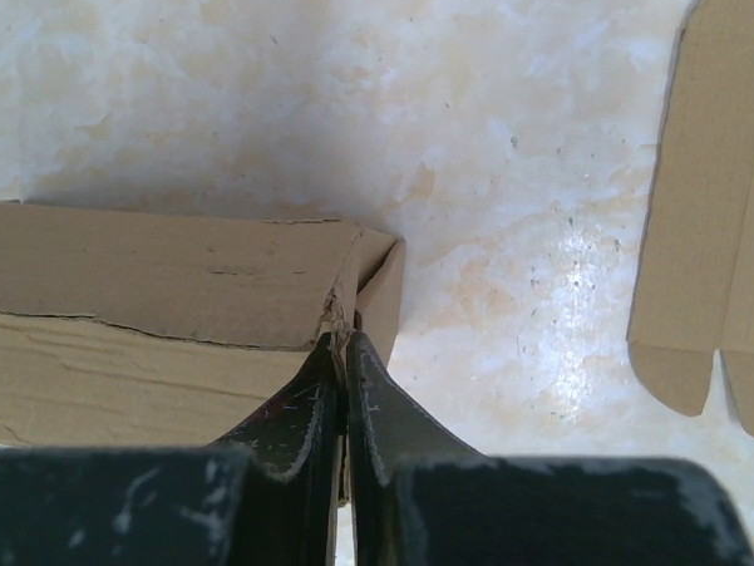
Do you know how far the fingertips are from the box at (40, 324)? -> Estimated at 0.090 m.
